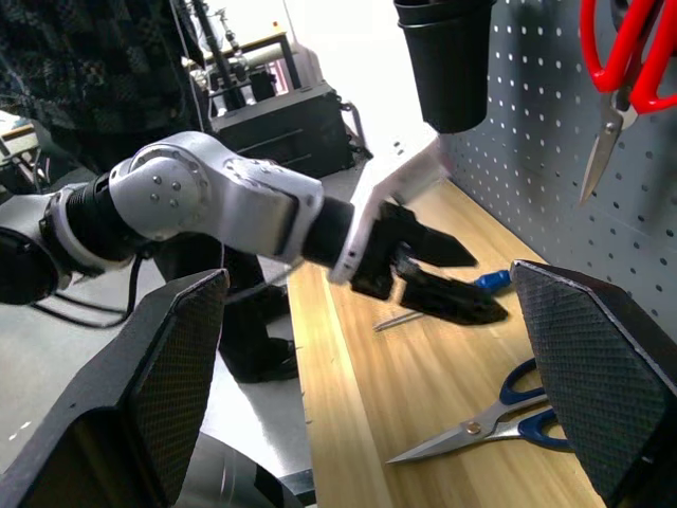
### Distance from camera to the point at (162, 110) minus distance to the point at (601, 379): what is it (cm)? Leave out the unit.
73.0

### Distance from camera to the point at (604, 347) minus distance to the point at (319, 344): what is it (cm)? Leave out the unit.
-36.6

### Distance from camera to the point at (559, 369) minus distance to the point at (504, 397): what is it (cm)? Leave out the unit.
-24.2

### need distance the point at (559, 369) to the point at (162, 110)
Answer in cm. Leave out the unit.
86.1

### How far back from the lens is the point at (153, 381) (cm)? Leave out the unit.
6.3

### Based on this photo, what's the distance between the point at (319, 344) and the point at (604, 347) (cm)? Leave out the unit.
37.9

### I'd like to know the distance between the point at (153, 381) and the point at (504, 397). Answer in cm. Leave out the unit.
32.1

